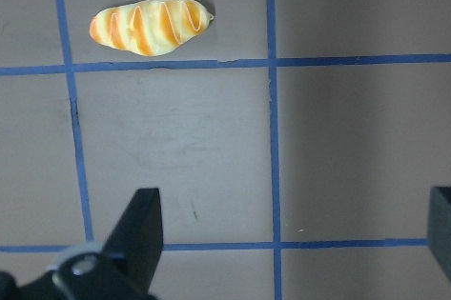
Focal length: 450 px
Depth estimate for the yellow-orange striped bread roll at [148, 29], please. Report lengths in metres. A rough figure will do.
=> About 0.48 metres.
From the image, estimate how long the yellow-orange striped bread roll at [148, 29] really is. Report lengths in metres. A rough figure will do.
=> About 0.14 metres.
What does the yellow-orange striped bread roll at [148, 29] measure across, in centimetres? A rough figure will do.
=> About 6 centimetres.
